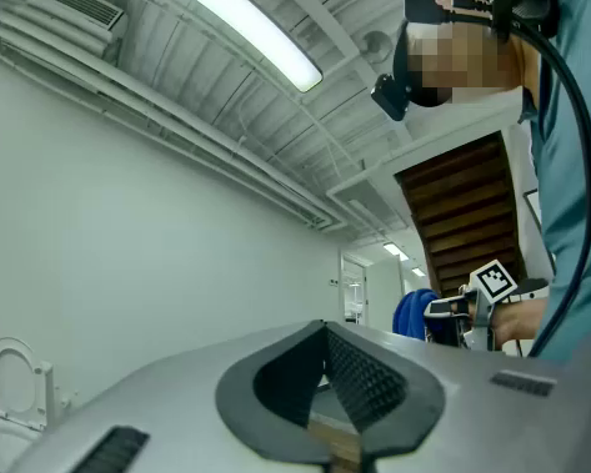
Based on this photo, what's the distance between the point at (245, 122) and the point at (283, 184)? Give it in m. 0.74m
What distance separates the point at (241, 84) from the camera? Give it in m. 1.34m
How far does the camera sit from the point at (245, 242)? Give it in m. 1.97m
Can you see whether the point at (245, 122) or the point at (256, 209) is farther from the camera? the point at (256, 209)
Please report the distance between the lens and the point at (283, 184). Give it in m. 2.01m
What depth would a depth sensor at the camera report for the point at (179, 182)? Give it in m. 1.62m
